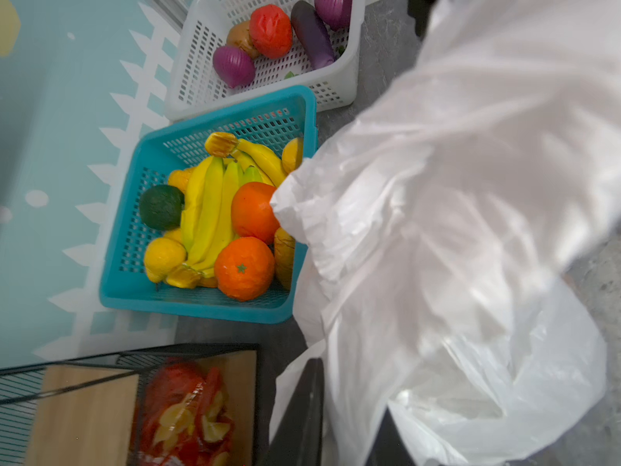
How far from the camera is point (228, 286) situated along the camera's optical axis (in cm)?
29.6

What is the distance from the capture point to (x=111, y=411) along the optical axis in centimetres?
25.6

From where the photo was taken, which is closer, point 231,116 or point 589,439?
point 589,439

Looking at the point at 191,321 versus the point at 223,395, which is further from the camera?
the point at 191,321

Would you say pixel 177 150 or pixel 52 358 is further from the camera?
pixel 177 150

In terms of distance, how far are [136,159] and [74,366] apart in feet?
0.968

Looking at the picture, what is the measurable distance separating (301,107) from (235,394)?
36.3cm

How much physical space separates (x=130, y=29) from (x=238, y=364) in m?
0.554

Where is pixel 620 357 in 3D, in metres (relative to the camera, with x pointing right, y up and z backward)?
(0.275, -0.104, -0.206)

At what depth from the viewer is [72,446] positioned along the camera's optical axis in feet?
0.889

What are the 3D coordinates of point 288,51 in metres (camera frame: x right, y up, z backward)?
(-0.038, 0.314, -0.479)

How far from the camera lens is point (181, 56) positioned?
0.483 meters

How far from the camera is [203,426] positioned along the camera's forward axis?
0.300m

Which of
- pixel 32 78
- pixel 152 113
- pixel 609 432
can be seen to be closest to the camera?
pixel 609 432

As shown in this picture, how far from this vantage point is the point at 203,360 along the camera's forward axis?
14.31 inches

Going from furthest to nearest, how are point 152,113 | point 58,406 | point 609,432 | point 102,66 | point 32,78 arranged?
point 152,113 > point 102,66 > point 32,78 > point 58,406 > point 609,432

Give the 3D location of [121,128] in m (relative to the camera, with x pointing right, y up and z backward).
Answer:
(-0.312, 0.164, -0.465)

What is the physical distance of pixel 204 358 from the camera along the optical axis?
35.9 centimetres

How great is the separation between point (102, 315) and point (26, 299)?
0.086 m

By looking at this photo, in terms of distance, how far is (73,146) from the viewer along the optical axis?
412 millimetres

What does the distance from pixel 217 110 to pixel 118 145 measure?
198 millimetres

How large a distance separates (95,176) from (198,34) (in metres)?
0.300

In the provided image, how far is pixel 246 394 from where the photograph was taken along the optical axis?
0.366 metres
